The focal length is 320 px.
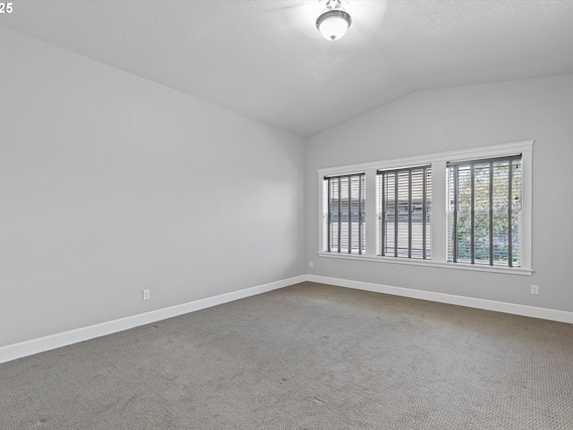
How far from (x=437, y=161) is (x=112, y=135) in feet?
14.0

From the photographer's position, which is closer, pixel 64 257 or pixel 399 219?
pixel 64 257

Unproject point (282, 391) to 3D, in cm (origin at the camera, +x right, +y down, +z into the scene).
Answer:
(-3, 128, 234)

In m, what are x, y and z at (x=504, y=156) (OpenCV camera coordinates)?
(2.83, -0.76, 4.15)

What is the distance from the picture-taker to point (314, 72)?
4.02 m

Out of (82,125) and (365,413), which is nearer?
(365,413)

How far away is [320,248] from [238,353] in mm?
3353

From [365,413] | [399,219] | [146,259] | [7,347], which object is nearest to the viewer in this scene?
[365,413]

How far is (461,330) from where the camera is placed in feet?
11.5

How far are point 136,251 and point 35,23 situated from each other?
7.72 feet

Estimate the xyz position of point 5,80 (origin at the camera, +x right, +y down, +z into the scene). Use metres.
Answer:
(-2.51, -1.21, 2.90)

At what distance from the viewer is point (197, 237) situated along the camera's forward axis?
4397 mm

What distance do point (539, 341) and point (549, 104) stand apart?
108 inches

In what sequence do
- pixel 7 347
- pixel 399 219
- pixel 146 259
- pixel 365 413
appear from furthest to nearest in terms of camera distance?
pixel 399 219 > pixel 146 259 > pixel 7 347 > pixel 365 413

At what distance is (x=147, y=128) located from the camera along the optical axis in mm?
3885

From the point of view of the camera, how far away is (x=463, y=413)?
2.05 metres

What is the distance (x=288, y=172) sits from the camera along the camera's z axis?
590 centimetres

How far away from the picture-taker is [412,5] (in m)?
2.85

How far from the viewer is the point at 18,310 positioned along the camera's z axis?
2.95 metres

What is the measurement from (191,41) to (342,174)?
3388 mm

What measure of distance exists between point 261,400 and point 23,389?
1.79 meters

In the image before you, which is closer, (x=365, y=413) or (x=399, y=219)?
(x=365, y=413)

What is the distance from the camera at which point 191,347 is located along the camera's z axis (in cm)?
312
